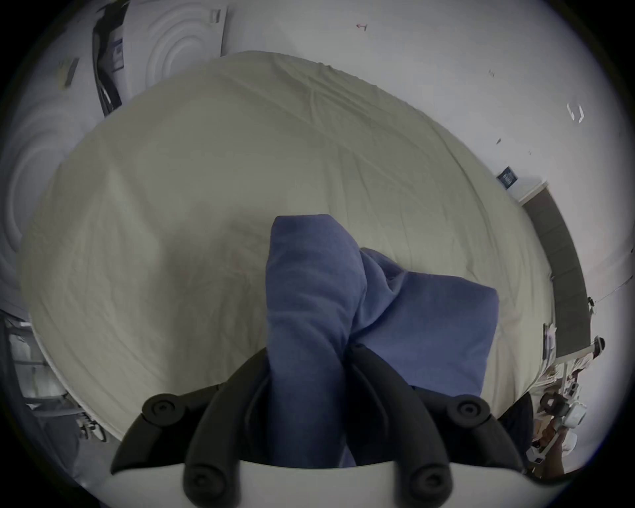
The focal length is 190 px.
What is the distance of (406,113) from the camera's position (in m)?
0.412

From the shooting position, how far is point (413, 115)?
43.2cm

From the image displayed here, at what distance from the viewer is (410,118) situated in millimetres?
393
